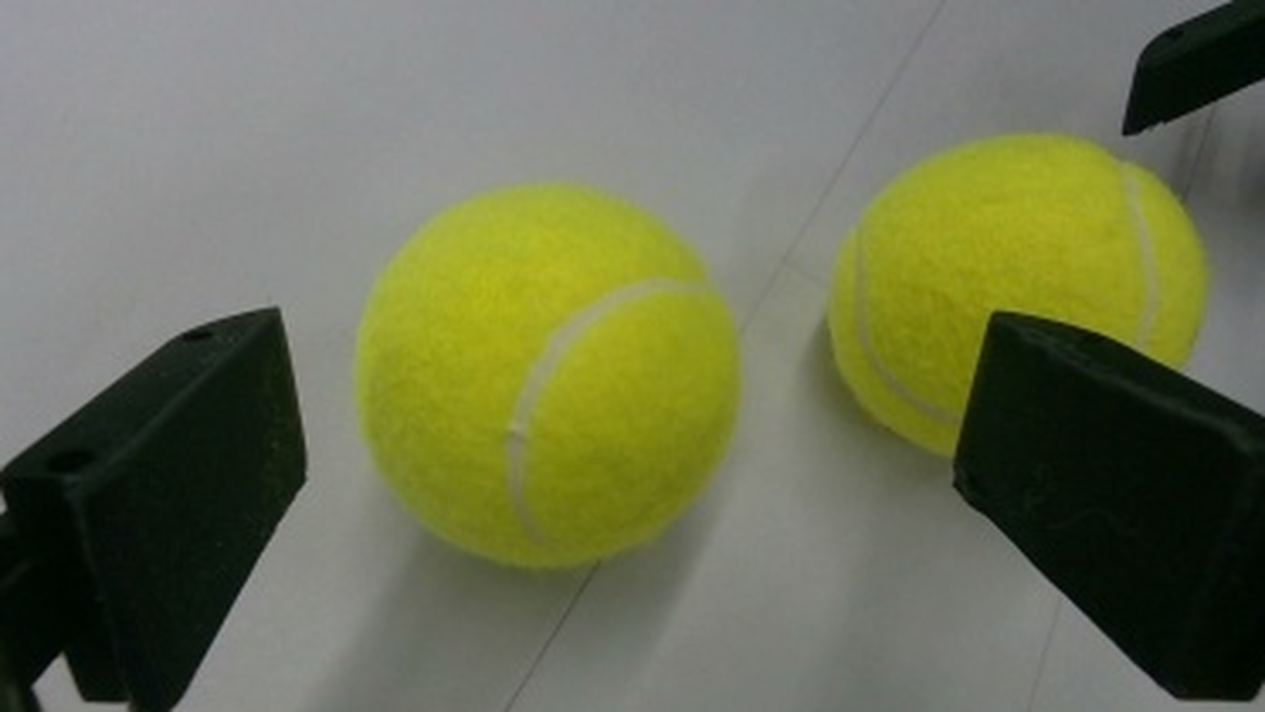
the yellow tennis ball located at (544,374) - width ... 2.3 in
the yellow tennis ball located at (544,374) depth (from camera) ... 4.0 in
